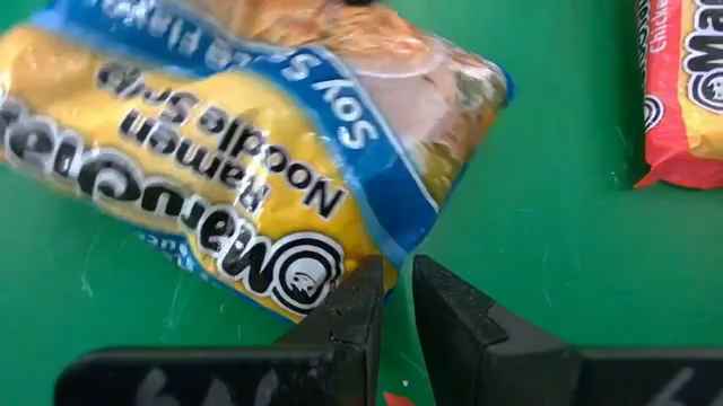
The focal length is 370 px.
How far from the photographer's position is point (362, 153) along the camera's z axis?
0.303ft

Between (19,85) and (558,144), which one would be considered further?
(558,144)

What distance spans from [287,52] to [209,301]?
0.259 feet

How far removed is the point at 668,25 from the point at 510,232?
104mm

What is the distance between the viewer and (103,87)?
88 mm

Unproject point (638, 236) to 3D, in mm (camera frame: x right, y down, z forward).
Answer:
(105, 11, 139)

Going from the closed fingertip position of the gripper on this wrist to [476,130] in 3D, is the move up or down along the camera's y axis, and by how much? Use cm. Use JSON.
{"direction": "up", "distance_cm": 4.2}

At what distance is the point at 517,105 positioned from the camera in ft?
0.488

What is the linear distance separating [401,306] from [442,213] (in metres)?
0.036

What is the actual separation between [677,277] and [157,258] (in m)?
0.185

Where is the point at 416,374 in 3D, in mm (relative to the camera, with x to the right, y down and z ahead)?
(17, 54, 117)

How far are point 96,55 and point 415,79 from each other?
3.21 inches

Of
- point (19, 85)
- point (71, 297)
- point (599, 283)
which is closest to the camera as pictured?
point (19, 85)

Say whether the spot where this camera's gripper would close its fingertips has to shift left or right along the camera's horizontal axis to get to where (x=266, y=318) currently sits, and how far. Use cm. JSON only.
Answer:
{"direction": "left", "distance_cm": 4.1}

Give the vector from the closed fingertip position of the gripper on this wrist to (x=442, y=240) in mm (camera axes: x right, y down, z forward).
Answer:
(17, -7, 20)

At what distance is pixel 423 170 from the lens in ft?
0.325

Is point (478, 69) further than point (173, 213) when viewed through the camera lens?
Yes

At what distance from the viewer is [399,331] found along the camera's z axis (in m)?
0.120

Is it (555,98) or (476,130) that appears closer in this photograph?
(476,130)

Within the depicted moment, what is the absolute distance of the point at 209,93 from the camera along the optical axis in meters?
0.089

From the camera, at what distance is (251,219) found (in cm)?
8.9

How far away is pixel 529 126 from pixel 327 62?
0.092 m

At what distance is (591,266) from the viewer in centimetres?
13.4

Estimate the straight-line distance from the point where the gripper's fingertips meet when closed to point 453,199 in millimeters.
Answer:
40

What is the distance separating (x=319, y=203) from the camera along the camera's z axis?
9.0 cm

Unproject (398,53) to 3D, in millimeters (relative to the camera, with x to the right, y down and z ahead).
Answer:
(10, -44, 104)

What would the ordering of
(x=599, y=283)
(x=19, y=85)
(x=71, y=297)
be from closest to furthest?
(x=19, y=85) < (x=71, y=297) < (x=599, y=283)
